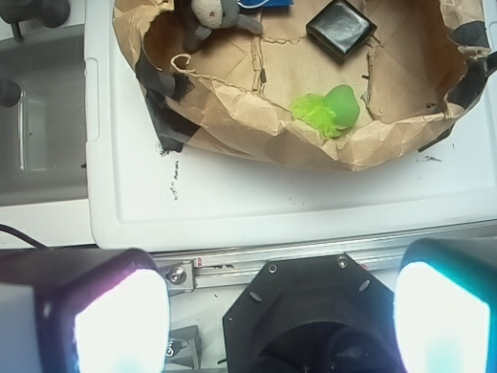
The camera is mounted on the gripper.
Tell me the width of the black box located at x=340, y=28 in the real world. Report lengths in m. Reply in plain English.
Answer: Edge to edge, the black box located at x=340, y=28 spans 0.04 m.
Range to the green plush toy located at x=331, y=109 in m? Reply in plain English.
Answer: The green plush toy located at x=331, y=109 has a depth from the camera of 0.27 m.
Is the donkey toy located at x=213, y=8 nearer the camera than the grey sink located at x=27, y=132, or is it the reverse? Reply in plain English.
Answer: The donkey toy located at x=213, y=8 and the grey sink located at x=27, y=132 differ in depth, and the closer of them is the donkey toy.
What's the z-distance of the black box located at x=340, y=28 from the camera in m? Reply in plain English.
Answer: From where the picture was taken, the black box located at x=340, y=28 is about 0.28 m away.
